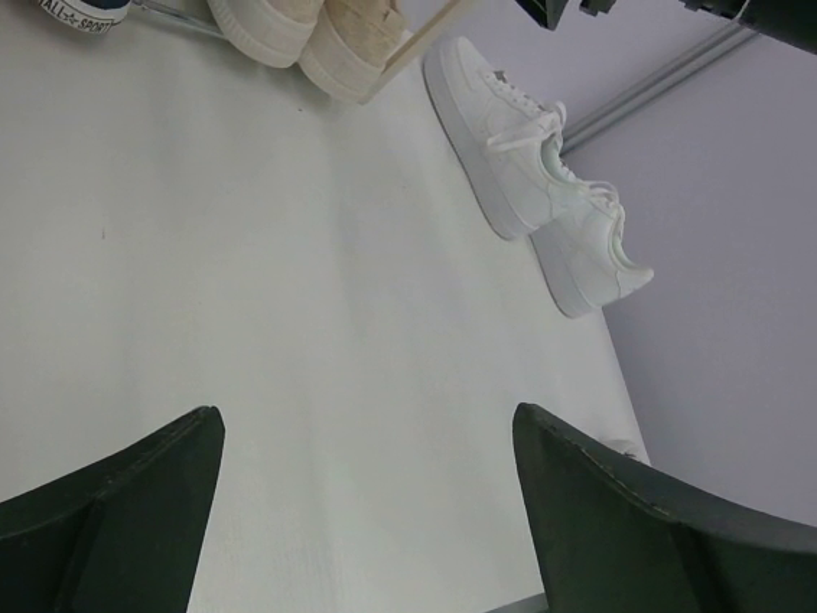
Along the gripper's forward direction, how far do the fingertips have left to the black-and-white sneaker at [97, 22]? Measure in centimetres. A rough figure will do.
30 centimeters
how far is the black-and-white sneaker at [97, 22] off the gripper centerline, left or right? Measure in centimetres. A rough figure will do.
left by 17 centimeters
